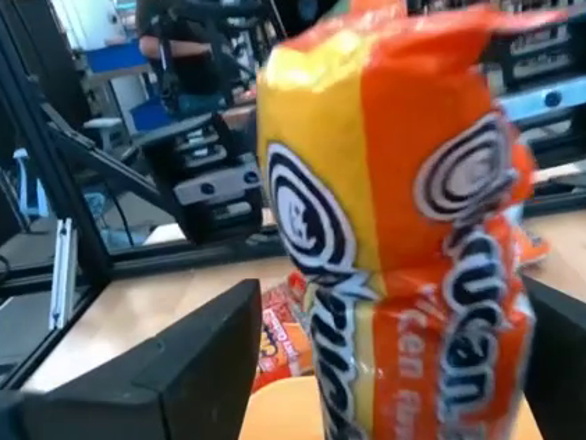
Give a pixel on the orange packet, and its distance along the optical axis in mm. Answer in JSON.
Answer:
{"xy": [411, 242], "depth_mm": 69}

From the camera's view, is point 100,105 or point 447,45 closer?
point 447,45

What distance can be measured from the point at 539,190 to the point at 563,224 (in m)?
0.09

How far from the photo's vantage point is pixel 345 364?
79 millimetres

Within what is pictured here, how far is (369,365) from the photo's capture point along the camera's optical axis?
0.251 feet

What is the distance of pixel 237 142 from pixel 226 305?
0.13m

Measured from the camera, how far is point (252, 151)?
20.9 cm

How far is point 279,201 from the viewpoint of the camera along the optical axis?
0.08 meters

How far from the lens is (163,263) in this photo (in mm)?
682

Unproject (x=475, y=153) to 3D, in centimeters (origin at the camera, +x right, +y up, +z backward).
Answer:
(2.6, 1.0, -6.4)

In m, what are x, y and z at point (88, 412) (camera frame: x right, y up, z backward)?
(-0.020, -0.019, -0.047)

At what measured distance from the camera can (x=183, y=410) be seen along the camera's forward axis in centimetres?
6.6

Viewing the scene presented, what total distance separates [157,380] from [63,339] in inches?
23.42

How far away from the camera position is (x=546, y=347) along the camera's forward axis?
0.265 feet

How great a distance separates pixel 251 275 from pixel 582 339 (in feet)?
1.85

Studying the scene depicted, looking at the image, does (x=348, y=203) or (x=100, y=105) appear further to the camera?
(x=100, y=105)

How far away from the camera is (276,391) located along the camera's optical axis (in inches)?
12.16

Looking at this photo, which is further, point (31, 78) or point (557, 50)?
point (31, 78)
